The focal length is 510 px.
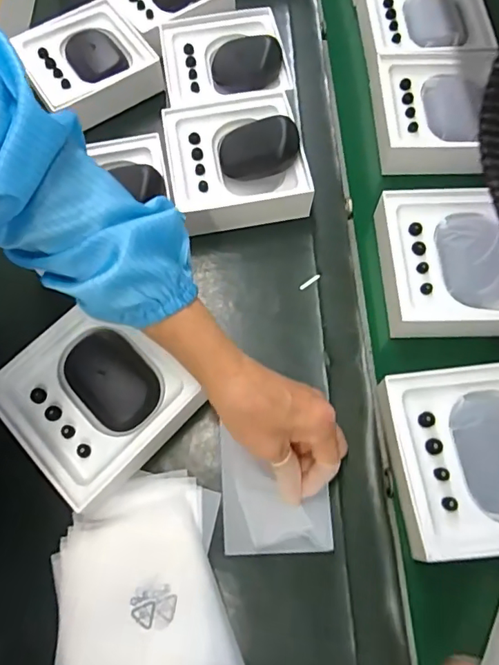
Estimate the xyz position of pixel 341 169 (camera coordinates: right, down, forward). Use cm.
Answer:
(10.2, -18.5, 56.0)

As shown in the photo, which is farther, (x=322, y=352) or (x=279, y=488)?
(x=322, y=352)

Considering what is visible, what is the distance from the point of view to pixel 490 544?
0.406 meters

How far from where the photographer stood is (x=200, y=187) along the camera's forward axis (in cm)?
50.4

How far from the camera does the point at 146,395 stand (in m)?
0.443

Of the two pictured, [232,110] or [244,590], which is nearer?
[244,590]

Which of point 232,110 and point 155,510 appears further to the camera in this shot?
point 232,110

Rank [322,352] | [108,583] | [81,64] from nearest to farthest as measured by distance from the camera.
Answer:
1. [108,583]
2. [322,352]
3. [81,64]

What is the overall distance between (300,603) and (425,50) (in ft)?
1.870

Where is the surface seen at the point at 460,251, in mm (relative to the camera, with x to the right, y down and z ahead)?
(195, -79, 481)

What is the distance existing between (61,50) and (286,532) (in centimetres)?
57.7

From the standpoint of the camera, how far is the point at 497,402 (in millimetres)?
442

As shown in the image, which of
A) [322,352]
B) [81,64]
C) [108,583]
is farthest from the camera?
[81,64]

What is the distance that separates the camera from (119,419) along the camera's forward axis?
436 mm

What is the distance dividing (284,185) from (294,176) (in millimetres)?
14

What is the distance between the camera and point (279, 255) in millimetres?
519

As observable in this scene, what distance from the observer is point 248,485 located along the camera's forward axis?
425 mm

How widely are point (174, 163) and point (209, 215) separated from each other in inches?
3.39

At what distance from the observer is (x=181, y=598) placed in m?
0.416

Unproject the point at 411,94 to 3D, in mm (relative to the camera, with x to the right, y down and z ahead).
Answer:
(177, -263, 542)

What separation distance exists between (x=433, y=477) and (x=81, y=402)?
0.289m

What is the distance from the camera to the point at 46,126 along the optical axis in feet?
0.938

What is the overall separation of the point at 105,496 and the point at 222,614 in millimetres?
127
